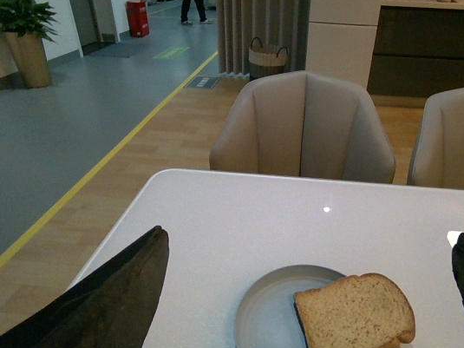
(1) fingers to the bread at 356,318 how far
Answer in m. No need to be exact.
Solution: 0.38 m
